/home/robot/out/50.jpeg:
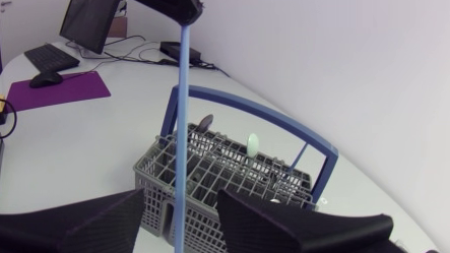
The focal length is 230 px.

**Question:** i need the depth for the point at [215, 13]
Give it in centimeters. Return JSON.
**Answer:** {"result_cm": 105.3}

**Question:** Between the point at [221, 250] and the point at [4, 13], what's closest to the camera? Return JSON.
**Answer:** {"result": "point at [221, 250]"}

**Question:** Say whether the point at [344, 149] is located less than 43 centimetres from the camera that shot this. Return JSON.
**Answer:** {"result": false}

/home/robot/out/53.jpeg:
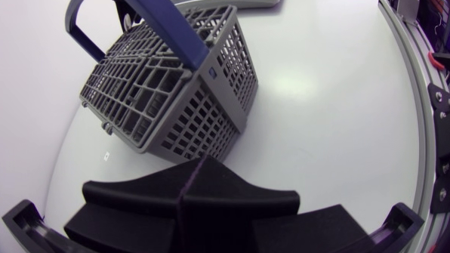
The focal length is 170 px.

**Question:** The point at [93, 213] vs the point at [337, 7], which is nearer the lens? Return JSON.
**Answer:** {"result": "point at [93, 213]"}

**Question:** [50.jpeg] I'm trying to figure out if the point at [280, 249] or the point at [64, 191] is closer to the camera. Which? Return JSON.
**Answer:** {"result": "point at [280, 249]"}

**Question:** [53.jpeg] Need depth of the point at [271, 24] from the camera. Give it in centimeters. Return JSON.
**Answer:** {"result_cm": 27.7}

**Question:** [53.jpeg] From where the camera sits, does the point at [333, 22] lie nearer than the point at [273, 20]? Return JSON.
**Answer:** {"result": true}

